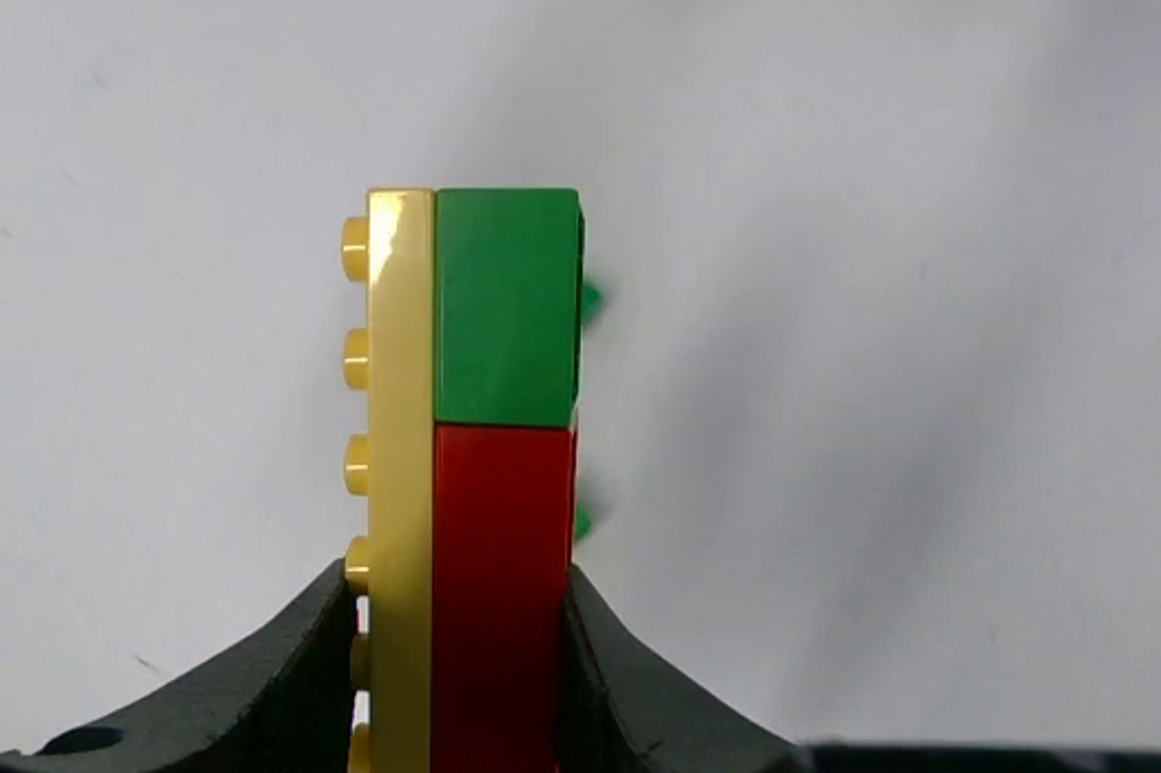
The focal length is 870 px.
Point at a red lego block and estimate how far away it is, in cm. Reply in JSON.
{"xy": [501, 477], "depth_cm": 12.4}
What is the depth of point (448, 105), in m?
0.361
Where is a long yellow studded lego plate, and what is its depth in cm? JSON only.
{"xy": [388, 246], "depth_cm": 11.8}
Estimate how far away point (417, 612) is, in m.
0.129
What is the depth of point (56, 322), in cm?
37.8
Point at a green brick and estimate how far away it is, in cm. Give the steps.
Position in the image: (506, 244)
Opposite edges: (506, 423), (510, 189)
Apparent span = sqrt((510 - 506)^2 + (423 - 189)^2) = 234 px
True span ≈ 3.2 cm
Depth = focal length * true span / apparent span = 870 * 3.2 / 234 = 11.9 cm
